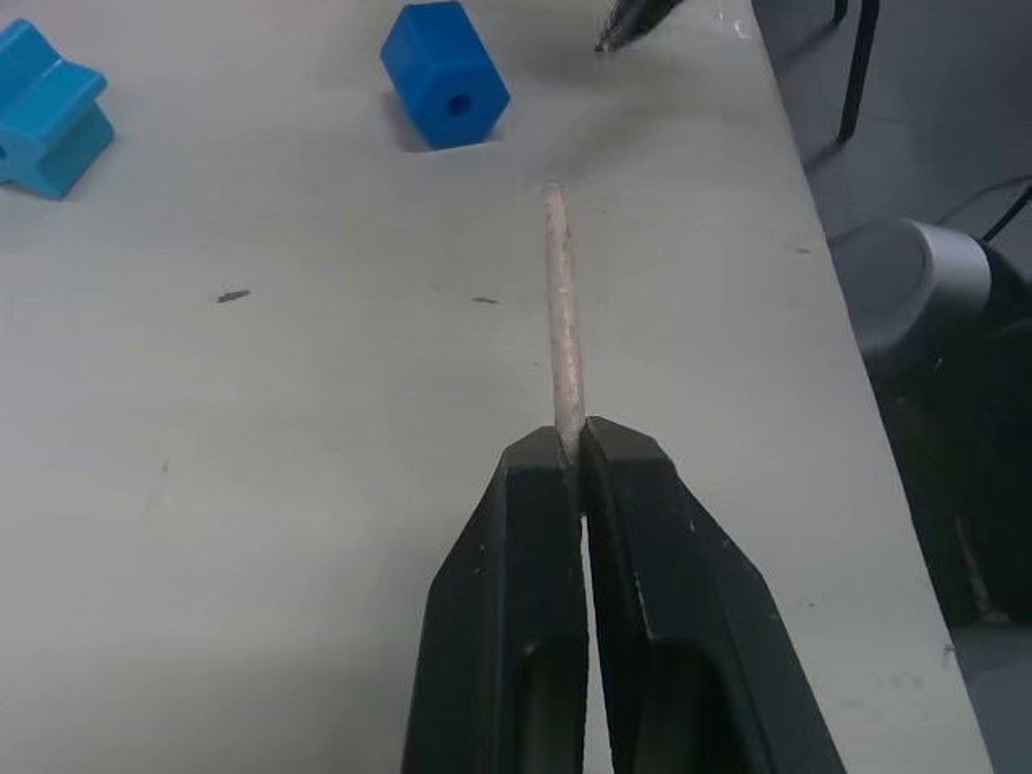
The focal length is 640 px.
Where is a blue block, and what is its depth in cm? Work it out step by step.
Location: (449, 87)
Edge pixels: (400, 96), (484, 51)
Apparent span = sqrt((484 - 400)^2 + (96 - 51)^2) = 95 px
Actual span: about 2.7 cm
Distance = focal length * actual span / apparent span = 640 * 2.7 / 95 = 18.2 cm
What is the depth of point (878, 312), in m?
0.35
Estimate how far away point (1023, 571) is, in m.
0.27
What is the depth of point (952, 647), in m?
0.13
